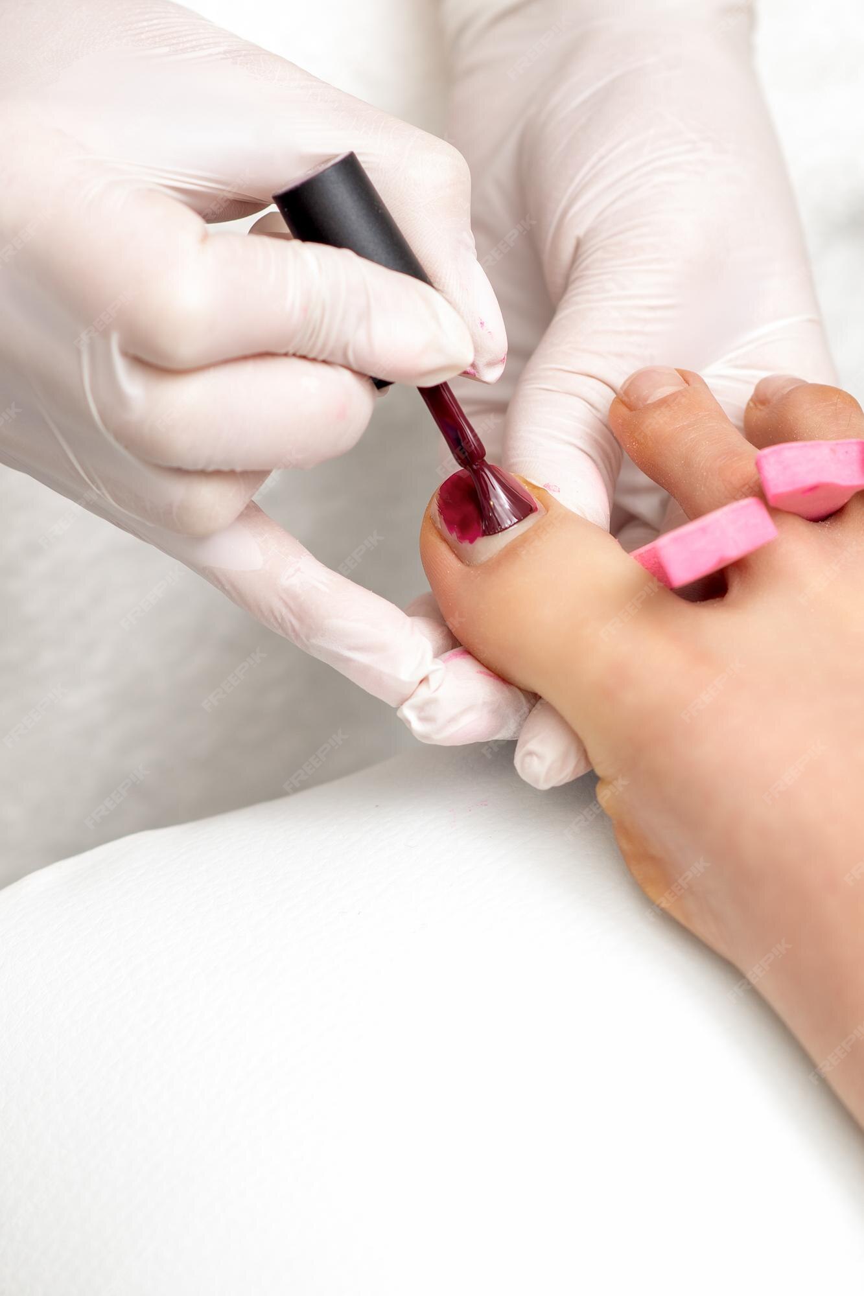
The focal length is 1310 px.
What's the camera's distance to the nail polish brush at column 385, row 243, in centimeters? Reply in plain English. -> Measured from the camera, the nail polish brush at column 385, row 243 is 20.9 cm away.
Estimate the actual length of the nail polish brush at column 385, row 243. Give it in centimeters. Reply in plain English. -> The actual length of the nail polish brush at column 385, row 243 is close to 6.4 cm.
